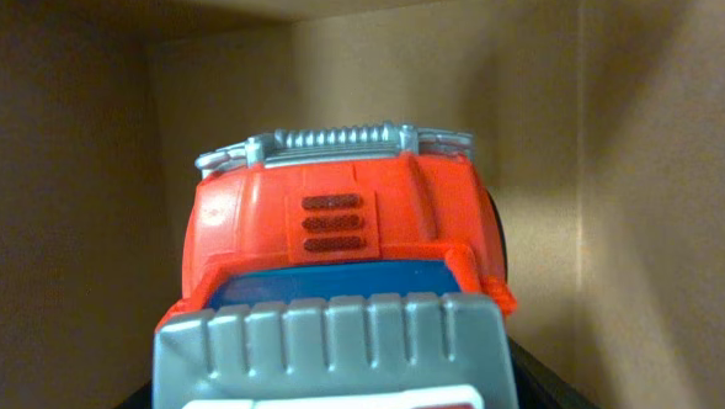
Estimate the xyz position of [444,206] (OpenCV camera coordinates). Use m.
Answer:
(0.016, 0.000, 0.078)

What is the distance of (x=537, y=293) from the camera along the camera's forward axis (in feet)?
0.550

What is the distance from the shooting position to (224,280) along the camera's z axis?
73mm

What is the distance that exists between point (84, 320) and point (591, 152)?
0.198 meters

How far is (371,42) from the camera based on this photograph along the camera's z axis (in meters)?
0.165

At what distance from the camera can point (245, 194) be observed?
7.6 cm

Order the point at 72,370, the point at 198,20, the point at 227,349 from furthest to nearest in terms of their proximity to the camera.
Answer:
the point at 198,20, the point at 72,370, the point at 227,349

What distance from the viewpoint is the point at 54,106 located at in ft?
0.437

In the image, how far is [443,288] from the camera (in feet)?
0.232

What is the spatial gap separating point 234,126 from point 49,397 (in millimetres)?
120

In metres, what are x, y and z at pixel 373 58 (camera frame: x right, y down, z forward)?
(0.004, -0.060, 0.165)

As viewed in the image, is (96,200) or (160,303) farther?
(160,303)

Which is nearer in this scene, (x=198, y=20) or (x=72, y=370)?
(x=72, y=370)

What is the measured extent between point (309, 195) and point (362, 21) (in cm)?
11.6

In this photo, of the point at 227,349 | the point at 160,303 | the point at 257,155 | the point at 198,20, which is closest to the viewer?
the point at 227,349

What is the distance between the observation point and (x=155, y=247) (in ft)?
0.588

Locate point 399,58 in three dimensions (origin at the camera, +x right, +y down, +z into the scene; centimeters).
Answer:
(1.5, -6.0, 16.4)

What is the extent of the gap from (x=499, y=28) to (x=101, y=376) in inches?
7.93

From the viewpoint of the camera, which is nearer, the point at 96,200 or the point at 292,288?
the point at 292,288

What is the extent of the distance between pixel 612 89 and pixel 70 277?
200mm

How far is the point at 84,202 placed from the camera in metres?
0.143

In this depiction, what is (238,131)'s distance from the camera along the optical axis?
0.588 ft

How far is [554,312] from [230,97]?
168mm
